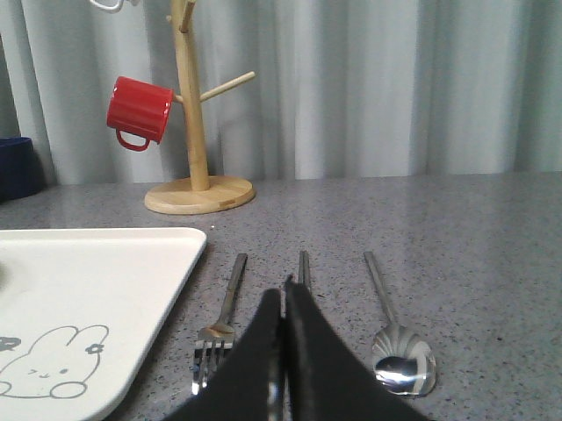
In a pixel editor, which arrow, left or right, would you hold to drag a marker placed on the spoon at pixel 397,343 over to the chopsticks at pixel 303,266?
left
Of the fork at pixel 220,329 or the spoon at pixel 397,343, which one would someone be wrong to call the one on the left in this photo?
the spoon
